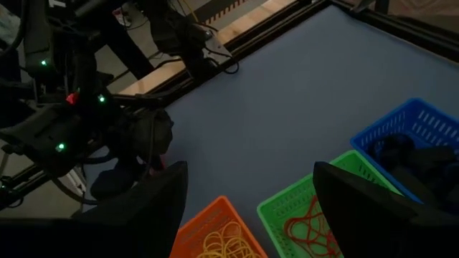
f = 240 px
Operator: Does the left side of the frame lie nearer to the blue basket seen at (417, 120) than the right side does?
A) no B) yes
Robot: A) no
Operator: Is there more horizontal room between the blue basket seen at (417, 120) and the left edge of the photo than between it and the right edge?
A) no B) yes
Robot: B) yes
